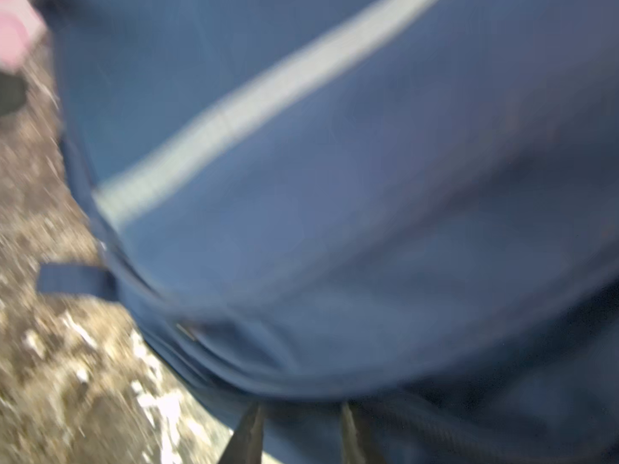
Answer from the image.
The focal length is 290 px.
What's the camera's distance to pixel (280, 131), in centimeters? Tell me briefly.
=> Pixel (280, 131) sits 9.6 cm from the camera.
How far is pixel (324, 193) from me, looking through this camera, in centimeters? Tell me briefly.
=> The depth of pixel (324, 193) is 9.2 cm.
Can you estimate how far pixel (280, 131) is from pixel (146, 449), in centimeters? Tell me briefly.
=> The vector from pixel (146, 449) to pixel (280, 131) has a length of 20.1 cm.
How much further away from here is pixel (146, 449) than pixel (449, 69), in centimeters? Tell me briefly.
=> The front-to-back separation from pixel (449, 69) back to pixel (146, 449) is 8.4 cm.
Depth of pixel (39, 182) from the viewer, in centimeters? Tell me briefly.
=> From the viewpoint of this photo, pixel (39, 182) is 27.6 cm away.
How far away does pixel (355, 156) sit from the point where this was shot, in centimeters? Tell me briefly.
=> The estimated depth of pixel (355, 156) from the camera is 9.1 cm.
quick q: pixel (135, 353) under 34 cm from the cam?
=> yep
